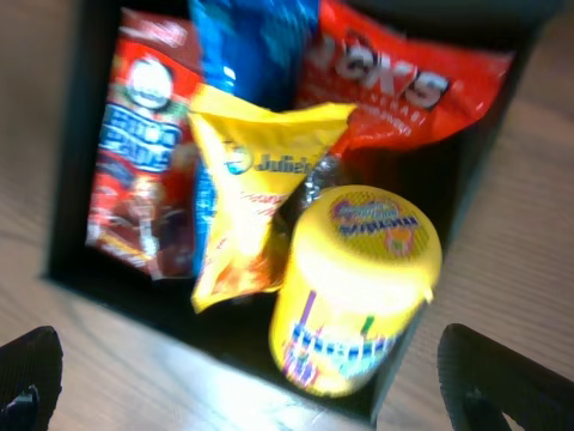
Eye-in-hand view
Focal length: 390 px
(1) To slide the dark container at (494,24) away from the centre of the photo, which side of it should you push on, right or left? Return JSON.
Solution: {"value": "left"}
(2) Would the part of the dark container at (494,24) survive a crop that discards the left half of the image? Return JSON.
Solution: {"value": "yes"}
